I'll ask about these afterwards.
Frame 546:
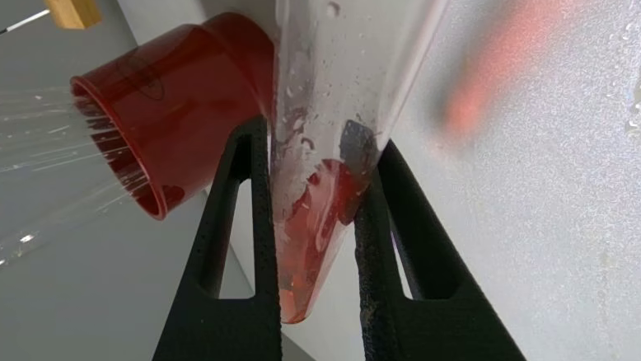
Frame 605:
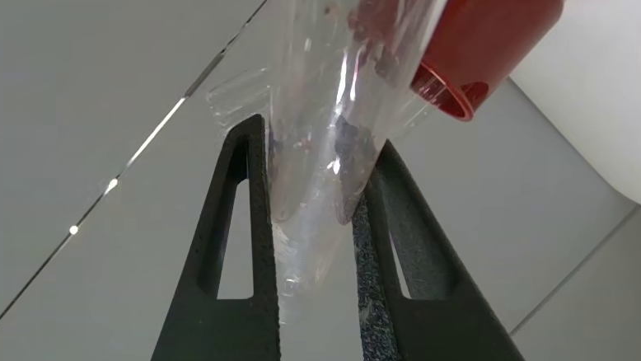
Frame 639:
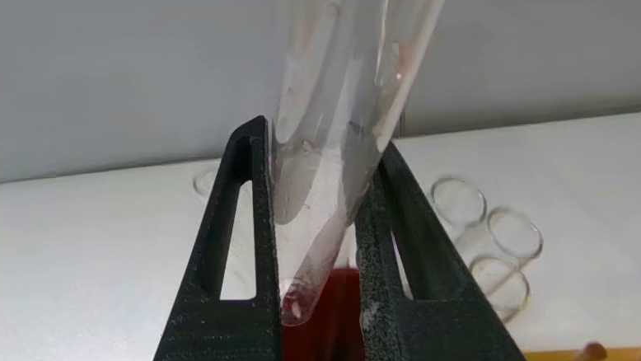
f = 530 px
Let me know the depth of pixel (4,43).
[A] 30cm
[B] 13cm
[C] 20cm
A
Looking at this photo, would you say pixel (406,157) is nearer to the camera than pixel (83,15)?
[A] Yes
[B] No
B
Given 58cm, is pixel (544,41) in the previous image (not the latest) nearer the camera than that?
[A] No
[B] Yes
B
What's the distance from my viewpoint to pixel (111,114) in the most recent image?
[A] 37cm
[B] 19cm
A
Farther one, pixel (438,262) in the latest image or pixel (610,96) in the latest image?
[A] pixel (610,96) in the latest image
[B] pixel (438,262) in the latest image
A
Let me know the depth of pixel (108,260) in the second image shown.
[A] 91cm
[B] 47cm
B
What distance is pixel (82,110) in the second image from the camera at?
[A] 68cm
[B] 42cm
B
